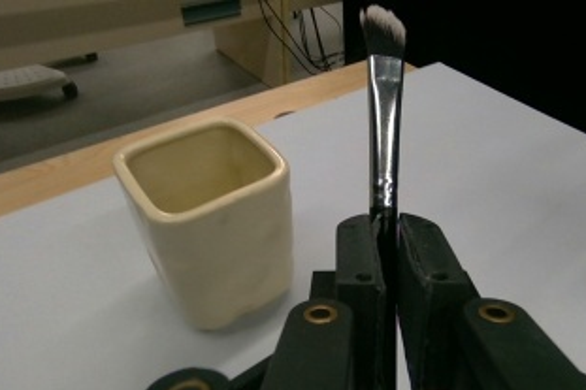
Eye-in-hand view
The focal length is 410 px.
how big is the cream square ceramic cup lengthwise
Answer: 12.6 cm
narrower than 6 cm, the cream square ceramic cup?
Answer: no
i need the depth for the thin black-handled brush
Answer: 10.0 cm
